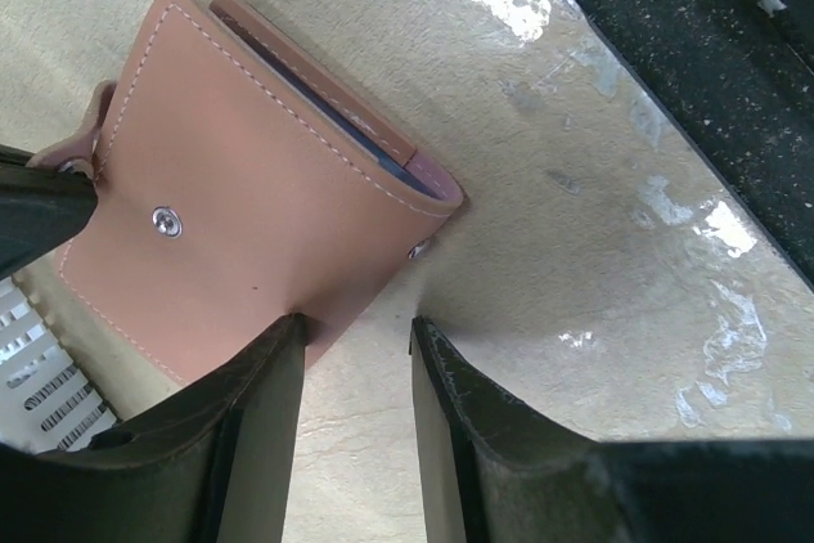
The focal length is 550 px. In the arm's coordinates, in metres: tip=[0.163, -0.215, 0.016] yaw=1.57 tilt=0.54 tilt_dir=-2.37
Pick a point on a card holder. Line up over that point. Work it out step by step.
Card holder: pixel (261, 221)
Spot straight below the gripper: (355, 329)
Offset right in the picture ≈ -0.018 m
Offset up in the picture ≈ 0.033 m
Picture right, in the arm's axes = (cos(yaw), sin(yaw)) = (cos(1.57), sin(1.57)) = (0.001, 1.000)
Picture up, in the arm's axes = (-sin(yaw), cos(yaw)) = (-1.000, 0.001)
Move = offset right × picture right + offset up × picture up = -0.018 × (0.001, 1.000) + 0.033 × (-1.000, 0.001) = (-0.033, -0.018) m
Goal = tip + move = (0.163, -0.215) + (-0.033, -0.018) = (0.130, -0.233) m
Length of the move = √((-0.033)² + (-0.018)²) = 0.038 m
Already lined up (within 0.02 m)? 0.038 ≥ 0.02, so no
